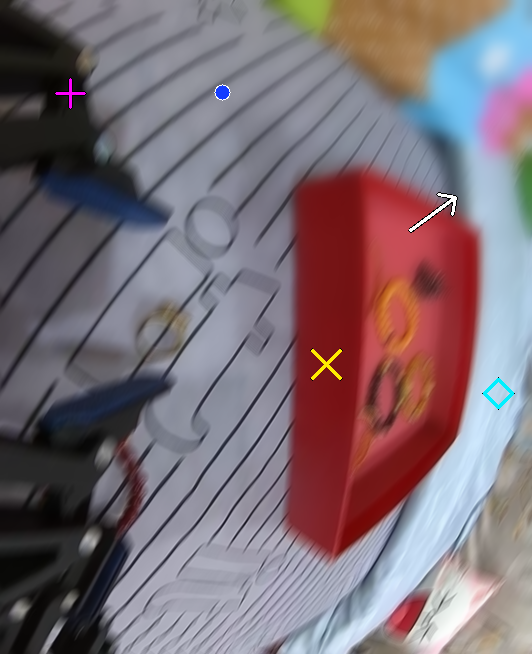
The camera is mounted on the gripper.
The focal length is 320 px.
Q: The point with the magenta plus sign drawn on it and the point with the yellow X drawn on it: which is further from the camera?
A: the point with the yellow X drawn on it
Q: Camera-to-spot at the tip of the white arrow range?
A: approximately 31.4 centimetres
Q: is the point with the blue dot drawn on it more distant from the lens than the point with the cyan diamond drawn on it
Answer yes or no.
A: no
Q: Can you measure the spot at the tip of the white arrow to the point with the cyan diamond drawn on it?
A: approximately 47.8 centimetres
